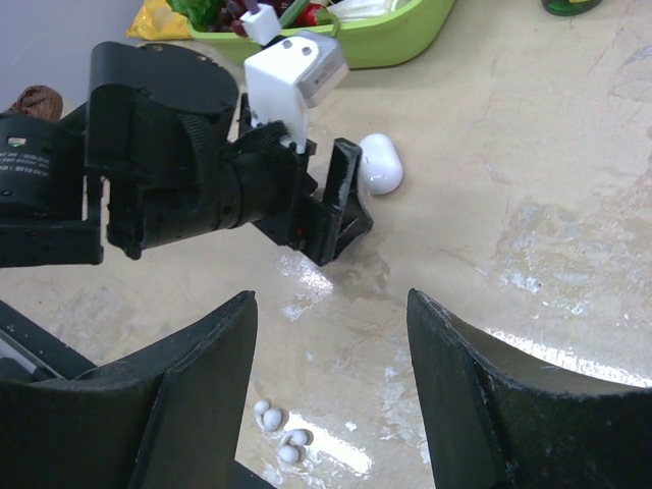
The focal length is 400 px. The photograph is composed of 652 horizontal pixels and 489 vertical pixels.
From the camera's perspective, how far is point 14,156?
0.658 feet

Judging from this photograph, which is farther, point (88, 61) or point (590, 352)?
point (88, 61)

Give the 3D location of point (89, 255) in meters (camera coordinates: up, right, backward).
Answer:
(-0.002, -0.139, -0.225)

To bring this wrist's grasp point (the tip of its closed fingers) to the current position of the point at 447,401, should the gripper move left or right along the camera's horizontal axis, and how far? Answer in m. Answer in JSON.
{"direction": "right", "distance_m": 0.028}

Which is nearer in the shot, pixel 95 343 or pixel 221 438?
pixel 221 438

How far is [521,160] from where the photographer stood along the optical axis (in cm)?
35.0

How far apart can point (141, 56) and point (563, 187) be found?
0.315m

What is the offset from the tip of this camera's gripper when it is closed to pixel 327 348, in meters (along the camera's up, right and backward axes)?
(-0.070, -0.005, -0.209)

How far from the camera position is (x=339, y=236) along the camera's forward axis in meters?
0.343

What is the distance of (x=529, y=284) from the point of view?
12.18 inches

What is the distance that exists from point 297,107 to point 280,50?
3.8 cm

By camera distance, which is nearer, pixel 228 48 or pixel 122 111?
pixel 122 111

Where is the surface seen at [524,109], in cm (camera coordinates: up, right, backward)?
(13.0, 17.5, -36.6)

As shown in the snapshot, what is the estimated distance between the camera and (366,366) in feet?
1.110

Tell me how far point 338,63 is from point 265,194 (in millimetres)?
100

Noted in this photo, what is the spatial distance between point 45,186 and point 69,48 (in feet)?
2.090

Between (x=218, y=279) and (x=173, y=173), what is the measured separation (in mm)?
245

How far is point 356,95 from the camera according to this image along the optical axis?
45.9 cm

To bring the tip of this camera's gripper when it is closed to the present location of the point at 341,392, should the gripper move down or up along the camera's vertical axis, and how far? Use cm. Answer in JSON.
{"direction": "down", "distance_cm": 10.2}

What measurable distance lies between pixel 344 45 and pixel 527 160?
0.221 m

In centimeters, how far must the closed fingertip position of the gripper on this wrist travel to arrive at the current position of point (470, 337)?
6.4

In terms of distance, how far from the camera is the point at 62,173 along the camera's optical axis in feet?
0.702

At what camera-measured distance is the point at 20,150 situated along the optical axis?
20.4 cm

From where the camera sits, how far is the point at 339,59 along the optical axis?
262mm

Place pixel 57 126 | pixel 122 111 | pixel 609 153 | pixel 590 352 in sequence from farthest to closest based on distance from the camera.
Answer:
1. pixel 609 153
2. pixel 590 352
3. pixel 57 126
4. pixel 122 111

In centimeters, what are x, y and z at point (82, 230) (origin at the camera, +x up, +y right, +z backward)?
(1.1, -13.5, -21.2)

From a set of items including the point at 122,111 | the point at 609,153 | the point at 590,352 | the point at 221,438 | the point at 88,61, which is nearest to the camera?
the point at 221,438
